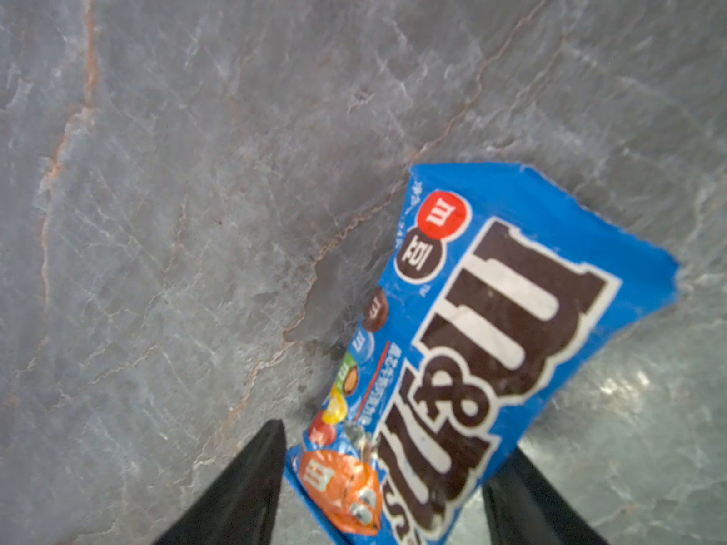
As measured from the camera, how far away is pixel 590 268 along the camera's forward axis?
0.06 m

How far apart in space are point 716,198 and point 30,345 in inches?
12.02

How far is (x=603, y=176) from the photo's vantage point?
72 mm

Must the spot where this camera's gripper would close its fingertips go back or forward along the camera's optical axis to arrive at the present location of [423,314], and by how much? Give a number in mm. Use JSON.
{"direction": "back", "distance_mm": 23}

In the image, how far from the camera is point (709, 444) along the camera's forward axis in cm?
7.7

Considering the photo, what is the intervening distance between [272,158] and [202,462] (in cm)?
14.4

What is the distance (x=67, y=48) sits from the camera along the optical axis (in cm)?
12.4

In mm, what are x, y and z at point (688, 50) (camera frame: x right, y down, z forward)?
(71, -45, 61)

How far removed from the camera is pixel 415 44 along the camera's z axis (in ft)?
0.26

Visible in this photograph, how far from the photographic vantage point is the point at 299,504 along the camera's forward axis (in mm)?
140

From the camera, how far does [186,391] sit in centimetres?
14.9

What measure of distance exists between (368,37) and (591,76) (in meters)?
0.06

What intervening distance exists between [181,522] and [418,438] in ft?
0.17

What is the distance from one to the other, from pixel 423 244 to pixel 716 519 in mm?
110

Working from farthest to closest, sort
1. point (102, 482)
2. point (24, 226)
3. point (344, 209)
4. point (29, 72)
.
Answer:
1. point (102, 482)
2. point (24, 226)
3. point (29, 72)
4. point (344, 209)

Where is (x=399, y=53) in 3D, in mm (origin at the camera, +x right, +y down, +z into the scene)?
(10, -56, 82)

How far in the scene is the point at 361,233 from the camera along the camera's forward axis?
98 millimetres

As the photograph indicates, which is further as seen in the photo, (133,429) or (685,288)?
(133,429)

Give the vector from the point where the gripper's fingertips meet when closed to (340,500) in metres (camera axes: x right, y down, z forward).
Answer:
(-0.011, 0.019, 0.003)

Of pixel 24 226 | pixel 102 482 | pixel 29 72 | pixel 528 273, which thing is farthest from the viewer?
pixel 102 482

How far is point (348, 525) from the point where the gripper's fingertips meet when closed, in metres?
0.03

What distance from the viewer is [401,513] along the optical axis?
3.21 inches

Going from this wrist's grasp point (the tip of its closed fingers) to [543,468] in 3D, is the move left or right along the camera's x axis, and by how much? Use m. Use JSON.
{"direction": "right", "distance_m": 0.053}

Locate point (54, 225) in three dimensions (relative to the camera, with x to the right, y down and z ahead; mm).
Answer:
(-147, -22, 154)

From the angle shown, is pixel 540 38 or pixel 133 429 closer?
pixel 540 38

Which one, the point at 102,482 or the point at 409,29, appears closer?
the point at 409,29

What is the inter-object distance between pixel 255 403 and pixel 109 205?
0.334 ft
